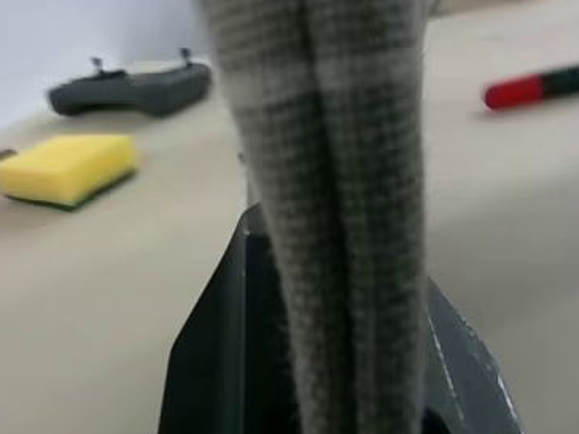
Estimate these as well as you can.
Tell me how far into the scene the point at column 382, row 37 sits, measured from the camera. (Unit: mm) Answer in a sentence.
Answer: The point at column 382, row 37 is at a depth of 54 millimetres.
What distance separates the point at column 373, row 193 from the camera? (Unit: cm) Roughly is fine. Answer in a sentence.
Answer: The point at column 373, row 193 sits 6 centimetres from the camera.
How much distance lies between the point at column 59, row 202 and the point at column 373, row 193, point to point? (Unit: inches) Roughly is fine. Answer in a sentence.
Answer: A string stretched from the point at column 59, row 202 to the point at column 373, row 193 would measure 16 inches.
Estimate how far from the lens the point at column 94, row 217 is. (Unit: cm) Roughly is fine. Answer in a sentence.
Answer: The point at column 94, row 217 has a depth from the camera of 42 centimetres.
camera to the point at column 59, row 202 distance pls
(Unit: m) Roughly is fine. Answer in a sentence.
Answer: From where the picture was taken, the point at column 59, row 202 is about 0.44 metres away.
